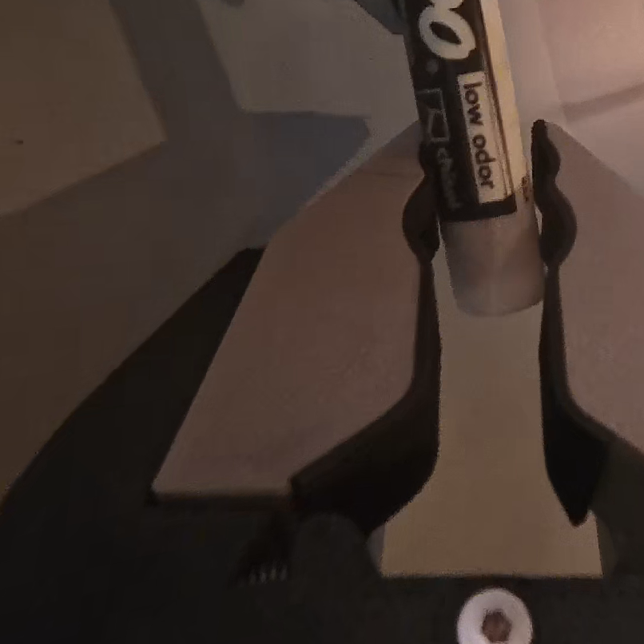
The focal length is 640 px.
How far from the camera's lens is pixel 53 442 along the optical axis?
0.267ft

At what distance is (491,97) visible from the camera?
3.85 inches

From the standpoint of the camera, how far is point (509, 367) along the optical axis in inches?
7.86

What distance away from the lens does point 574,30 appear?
21.8 cm

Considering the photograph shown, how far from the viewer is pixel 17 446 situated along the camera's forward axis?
14.3 centimetres
